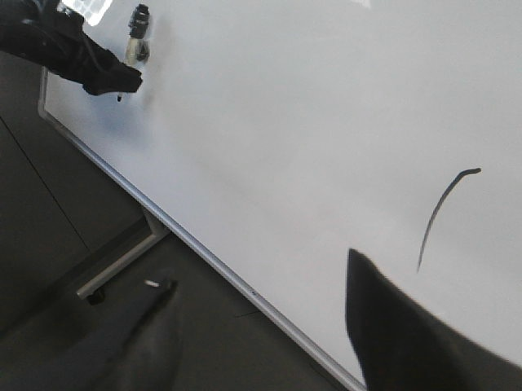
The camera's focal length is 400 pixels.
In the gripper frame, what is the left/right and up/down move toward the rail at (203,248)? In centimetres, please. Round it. 8 centimeters left, 20 centimeters down.
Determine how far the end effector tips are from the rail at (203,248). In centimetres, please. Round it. Approximately 45 centimeters.
